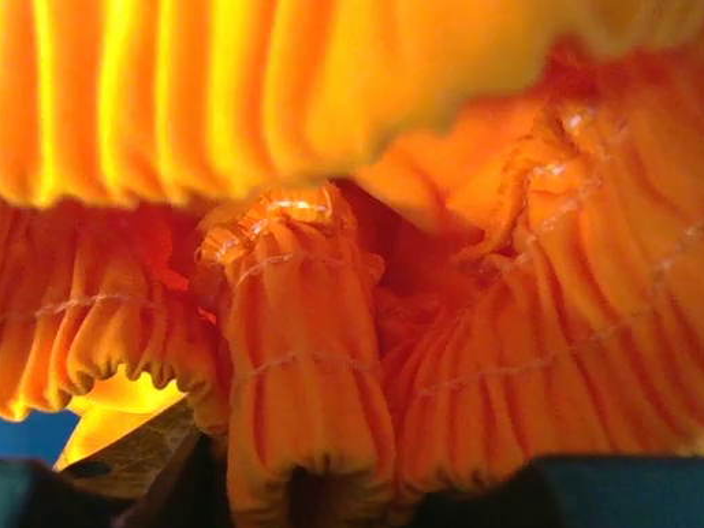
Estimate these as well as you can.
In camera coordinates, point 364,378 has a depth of 7.6 centimeters.
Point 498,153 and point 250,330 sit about 4.6 centimeters from each other.
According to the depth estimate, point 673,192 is 7.9 centimeters from the camera.
